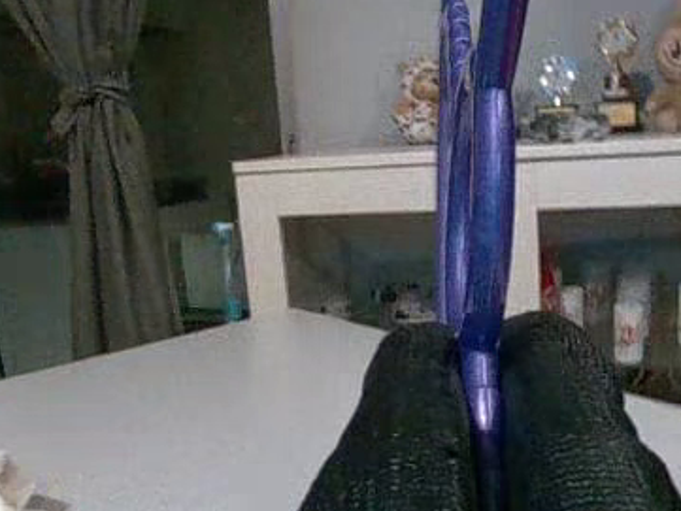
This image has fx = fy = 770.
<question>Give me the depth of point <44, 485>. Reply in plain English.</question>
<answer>Relative to the camera, point <44, 485> sits at a depth of 54.3cm.</answer>
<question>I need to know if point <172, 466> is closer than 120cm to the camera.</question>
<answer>Yes.</answer>
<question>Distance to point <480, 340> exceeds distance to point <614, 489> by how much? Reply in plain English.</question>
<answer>With point <614, 489> set to zero depth, point <480, 340> sits at 2.9cm.</answer>
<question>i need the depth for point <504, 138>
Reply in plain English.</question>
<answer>Measured from the camera, point <504, 138> is 8.7cm away.</answer>
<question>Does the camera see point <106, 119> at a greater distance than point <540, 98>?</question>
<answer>Yes.</answer>
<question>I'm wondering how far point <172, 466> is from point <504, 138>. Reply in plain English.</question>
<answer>In the real scene, point <504, 138> and point <172, 466> are separated by 51.6cm, point to point.</answer>
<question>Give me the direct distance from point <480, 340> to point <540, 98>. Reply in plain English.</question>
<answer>A string stretched from point <480, 340> to point <540, 98> would measure 130.9cm.</answer>
